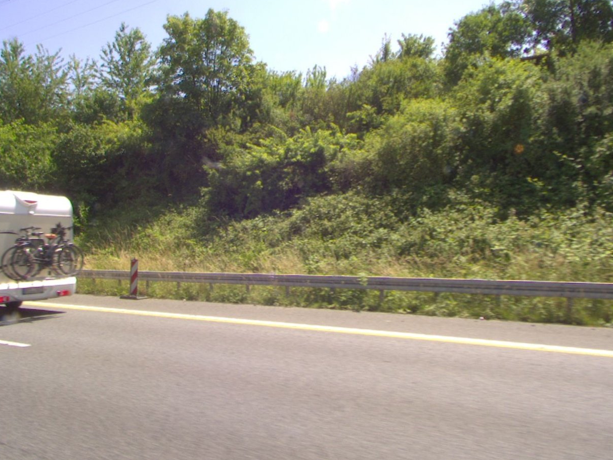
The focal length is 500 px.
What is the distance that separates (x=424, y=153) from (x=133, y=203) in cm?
1583

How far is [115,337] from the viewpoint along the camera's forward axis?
8.20m

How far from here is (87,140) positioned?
86.8ft

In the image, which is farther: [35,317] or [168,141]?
[168,141]

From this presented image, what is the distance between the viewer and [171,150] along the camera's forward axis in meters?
24.6

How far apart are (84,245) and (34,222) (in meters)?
1.14

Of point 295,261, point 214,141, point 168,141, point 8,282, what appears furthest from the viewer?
point 168,141

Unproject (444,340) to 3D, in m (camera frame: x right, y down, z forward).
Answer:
(2.22, 1.73, 8.27)

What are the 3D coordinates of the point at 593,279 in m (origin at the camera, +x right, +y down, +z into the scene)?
(6.09, 1.03, 11.21)

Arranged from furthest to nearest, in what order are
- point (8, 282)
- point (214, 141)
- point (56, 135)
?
point (56, 135) → point (214, 141) → point (8, 282)

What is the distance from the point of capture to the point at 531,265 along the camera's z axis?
41.7 ft

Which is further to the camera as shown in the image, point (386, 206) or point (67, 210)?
point (386, 206)

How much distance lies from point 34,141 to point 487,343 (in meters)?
26.0

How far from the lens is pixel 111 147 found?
26702mm

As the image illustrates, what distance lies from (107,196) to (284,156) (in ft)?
41.3

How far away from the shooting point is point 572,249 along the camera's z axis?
41.7 feet

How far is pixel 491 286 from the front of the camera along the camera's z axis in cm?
1143

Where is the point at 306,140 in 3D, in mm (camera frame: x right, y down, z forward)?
(-62, -3805, 22380)

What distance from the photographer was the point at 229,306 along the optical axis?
42.1ft

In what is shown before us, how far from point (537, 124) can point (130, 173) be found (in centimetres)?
2002

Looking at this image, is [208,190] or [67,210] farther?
[208,190]

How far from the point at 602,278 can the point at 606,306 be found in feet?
2.50

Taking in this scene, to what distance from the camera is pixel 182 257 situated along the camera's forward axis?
18776 millimetres
